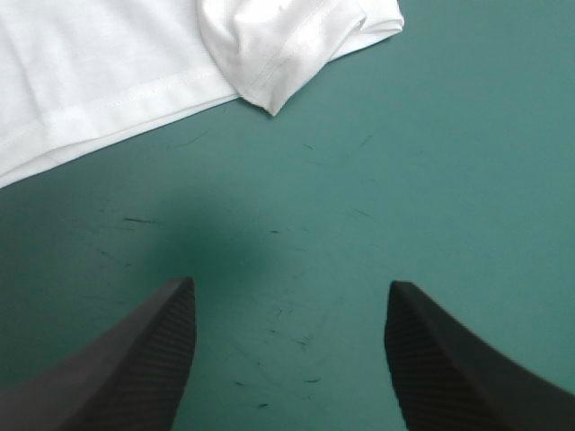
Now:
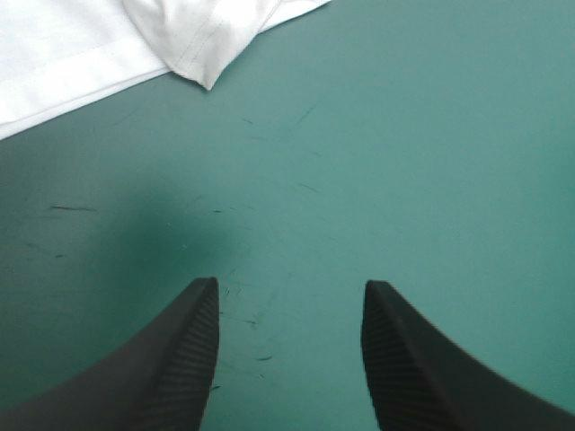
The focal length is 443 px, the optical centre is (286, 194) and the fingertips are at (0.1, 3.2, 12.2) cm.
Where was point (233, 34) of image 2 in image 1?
[302, 64]
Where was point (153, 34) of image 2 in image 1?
[226, 63]
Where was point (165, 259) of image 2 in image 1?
[223, 274]
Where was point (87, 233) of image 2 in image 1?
[154, 245]
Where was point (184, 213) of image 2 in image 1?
[243, 231]
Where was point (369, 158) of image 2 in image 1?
[424, 187]
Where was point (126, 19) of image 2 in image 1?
[203, 48]
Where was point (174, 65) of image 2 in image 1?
[244, 92]
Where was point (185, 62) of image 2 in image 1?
[254, 89]
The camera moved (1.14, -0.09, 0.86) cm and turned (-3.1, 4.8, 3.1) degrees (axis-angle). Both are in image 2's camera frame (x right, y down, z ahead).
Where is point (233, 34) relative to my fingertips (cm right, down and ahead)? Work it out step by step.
Same point in image 1: (302, 64)
Lens distortion: small
Without the rotation = (302, 64) rotated by (3.1, -4.8, -3.1) degrees = (257, 38)
Disparity in x = 257 - 233 = 24 px
Pixels from centre = 257 - 286 = -29 px
Depth = (focal length * move right - pixels from centre * move ahead) / disparity = (443 * 1.14 - (-29) * 0.86) / 24 = (505.02 - (-24.94)) / 24 = 529.96 / 24 = 22.1 cm
Right of the camera = (x - centre x) * depth / focal length = (233 - 286) * 22.1 / 443 = -2.6 cm
Down from the camera = (y - centre y) * depth / focal length = (34 - 194) * 22.1 / 443 = -8.0 cm
From the fingertips = (right, down, depth) - fingertips = (-2.6, -8.0, 22.1) - (0.1, 3.2, 12.2) = (-2.7, -11.2, 9.9) cm
Between the fingers? no
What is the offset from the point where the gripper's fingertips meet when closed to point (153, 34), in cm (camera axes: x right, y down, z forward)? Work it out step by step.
Same point in image 1: (226, 63)
Lens distortion: small
Without the rotation = (226, 63) rotated by (3.1, -4.8, -3.1) degrees = (178, 39)
Disparity in x = 178 - 153 = 25 px
Pixels from centre = 178 - 286 = -108 px
Depth = (focal length * move right - pixels from centre * move ahead) / disparity = (443 * 1.14 - (-108) * 0.86) / 25 = (505.02 - (-92.88)) / 25 = 597.9 / 25 = 23.9 cm
Right of the camera = (x - centre x) * depth / focal length = (153 - 286) * 23.9 / 443 = -7.2 cm
Down from the camera = (y - centre y) * depth / focal length = (34 - 194) * 23.9 / 443 = -8.6 cm
From the fingertips = (right, down, depth) - fingertips = (-7.2, -8.6, 23.9) - (0.1, 3.2, 12.2) = (-7.3, -11.8, 11.7) cm
Between the fingers? no
